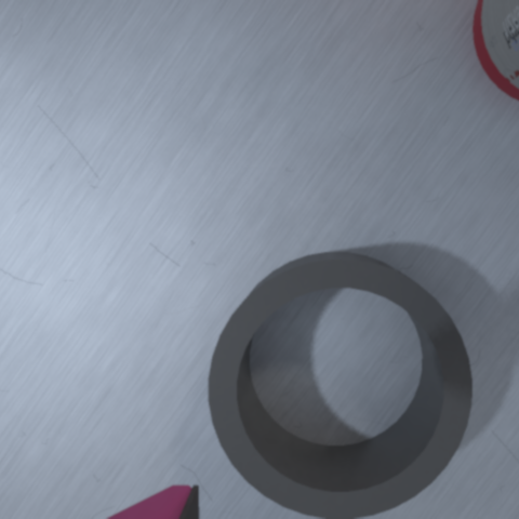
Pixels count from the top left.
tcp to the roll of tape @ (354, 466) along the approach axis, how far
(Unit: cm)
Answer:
12.8cm
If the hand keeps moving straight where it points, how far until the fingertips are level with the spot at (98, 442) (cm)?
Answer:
15.4cm
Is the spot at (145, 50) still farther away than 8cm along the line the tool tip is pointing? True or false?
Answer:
True
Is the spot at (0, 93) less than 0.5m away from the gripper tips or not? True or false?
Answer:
True
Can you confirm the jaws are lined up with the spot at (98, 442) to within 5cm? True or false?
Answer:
False
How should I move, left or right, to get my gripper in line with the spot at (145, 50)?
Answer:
Left
